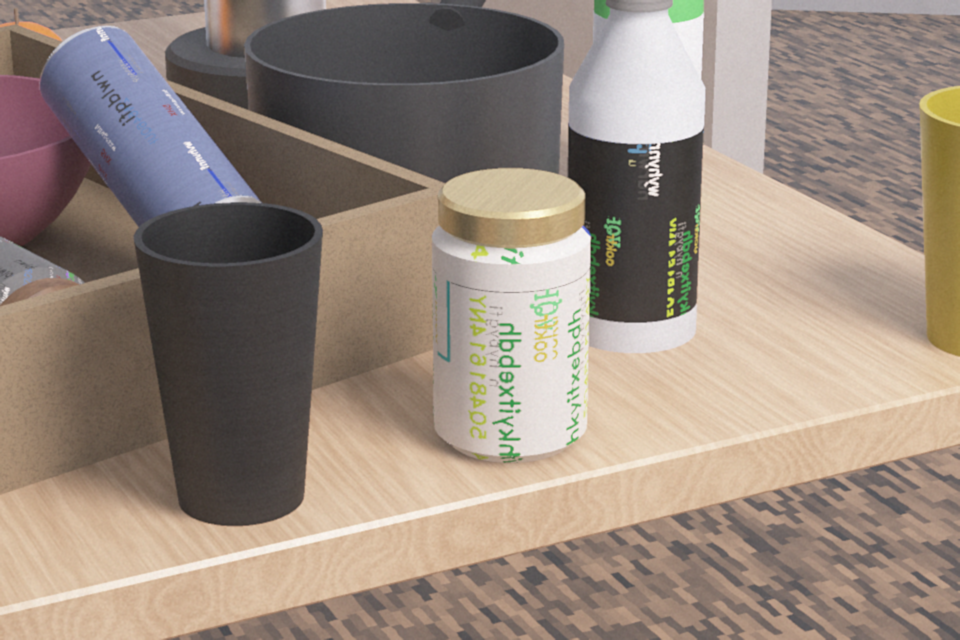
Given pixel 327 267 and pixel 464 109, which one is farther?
pixel 464 109

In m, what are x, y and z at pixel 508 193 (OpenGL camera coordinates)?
(0.011, 0.051, -0.863)

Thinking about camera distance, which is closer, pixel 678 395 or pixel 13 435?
pixel 13 435

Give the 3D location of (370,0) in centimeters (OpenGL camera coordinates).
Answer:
(-8.3, 24.1, -162.2)

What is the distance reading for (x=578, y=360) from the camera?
34.55 inches

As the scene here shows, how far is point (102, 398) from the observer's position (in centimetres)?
87.8

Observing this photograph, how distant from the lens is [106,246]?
1116mm

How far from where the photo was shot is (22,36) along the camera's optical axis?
1235 mm

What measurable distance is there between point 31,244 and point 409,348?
0.247m

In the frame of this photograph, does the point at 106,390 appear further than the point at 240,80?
No

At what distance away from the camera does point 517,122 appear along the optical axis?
1.096 m

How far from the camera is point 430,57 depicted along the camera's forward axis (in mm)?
1227

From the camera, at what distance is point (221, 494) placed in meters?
0.827

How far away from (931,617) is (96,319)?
4.403ft

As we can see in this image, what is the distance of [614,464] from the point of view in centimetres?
88.3

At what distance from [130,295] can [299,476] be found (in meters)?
0.106

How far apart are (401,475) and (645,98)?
0.206 m
